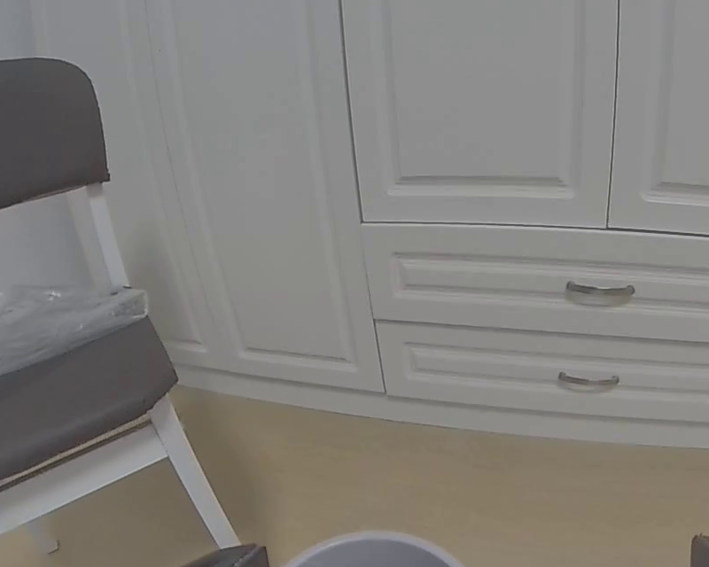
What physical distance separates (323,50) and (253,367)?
2.243 feet

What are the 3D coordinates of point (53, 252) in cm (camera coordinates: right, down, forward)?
(-85.8, -9.5, 124.1)

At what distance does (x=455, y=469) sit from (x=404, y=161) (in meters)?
0.563

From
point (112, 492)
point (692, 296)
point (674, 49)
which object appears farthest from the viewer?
point (112, 492)

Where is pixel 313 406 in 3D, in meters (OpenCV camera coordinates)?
(-0.100, 0.280, 1.057)

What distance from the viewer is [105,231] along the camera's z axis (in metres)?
0.705

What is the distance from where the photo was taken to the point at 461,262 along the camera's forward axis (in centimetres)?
73.4

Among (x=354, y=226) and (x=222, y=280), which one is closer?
(x=354, y=226)

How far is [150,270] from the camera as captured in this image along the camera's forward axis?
3.516 feet

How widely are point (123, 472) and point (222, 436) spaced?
60.4 centimetres

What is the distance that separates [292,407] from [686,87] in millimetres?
1004

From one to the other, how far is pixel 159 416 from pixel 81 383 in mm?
90

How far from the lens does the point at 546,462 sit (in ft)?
2.539

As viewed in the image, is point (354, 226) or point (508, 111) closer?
point (508, 111)

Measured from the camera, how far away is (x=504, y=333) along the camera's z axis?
29.96 inches

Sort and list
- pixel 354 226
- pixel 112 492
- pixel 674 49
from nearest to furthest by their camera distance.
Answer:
pixel 674 49 → pixel 354 226 → pixel 112 492

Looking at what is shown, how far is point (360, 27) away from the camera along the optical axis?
0.656 m

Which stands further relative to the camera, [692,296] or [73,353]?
[692,296]

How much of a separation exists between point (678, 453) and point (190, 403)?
1.139m

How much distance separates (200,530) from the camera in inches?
30.74

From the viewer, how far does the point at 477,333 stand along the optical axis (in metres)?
0.785

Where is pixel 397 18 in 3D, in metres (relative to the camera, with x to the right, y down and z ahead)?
(0.047, -0.387, 0.628)

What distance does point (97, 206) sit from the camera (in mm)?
695
